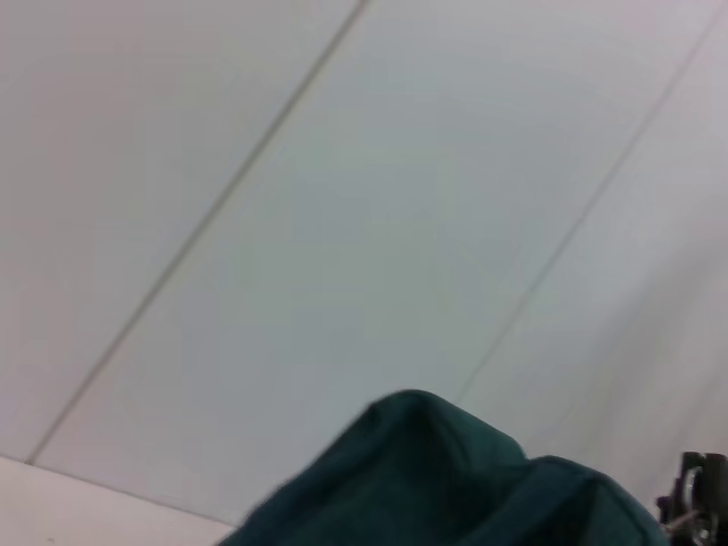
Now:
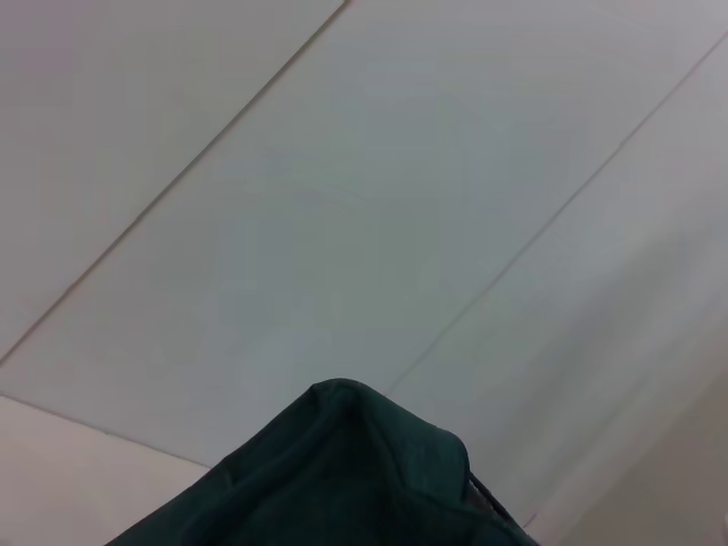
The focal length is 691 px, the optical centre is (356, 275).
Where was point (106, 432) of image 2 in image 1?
[161, 504]
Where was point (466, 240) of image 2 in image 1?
[487, 276]
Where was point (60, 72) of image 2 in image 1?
[84, 159]
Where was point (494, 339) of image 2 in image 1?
[534, 375]
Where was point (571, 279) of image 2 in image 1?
[602, 306]
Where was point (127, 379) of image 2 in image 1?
[176, 447]
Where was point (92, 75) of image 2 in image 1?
[112, 158]
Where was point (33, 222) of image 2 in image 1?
[73, 300]
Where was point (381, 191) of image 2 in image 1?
[394, 236]
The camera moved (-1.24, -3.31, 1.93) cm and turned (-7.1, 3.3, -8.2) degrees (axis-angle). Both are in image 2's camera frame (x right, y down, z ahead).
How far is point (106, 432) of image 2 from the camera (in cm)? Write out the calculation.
Same point in image 1: (161, 504)
Lens distortion: small
Without the rotation = (161, 504) rotated by (7.1, -3.3, 8.2) degrees = (99, 384)
Parallax in y = 384 − 432 = -48 px
Pixels from centre = 384 − 275 = 109 px
Depth = (focal length × move down − pixels from centre × move ahead) / parallax = (691 × (-3.31) − 109 × 1.93) / (-48) = (-2287.21 − 210.37) / (-48) = -2497.58 / (-48) = 52.0 cm
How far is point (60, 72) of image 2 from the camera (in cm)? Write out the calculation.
Same point in image 1: (84, 159)
Lens distortion: small
Without the rotation = (84, 159) rotated by (7.1, -3.3, 8.2) degrees = (54, 21)
Parallax in y = 21 − 72 = -51 px
Pixels from centre = 21 − 275 = -254 px
Depth = (focal length × move down − pixels from centre × move ahead) / parallax = (691 × (-3.31) − (-254) × 1.93) / (-51) = (-2287.21 − (-490.22)) / (-51) = -1796.99 / (-51) = 35.2 cm
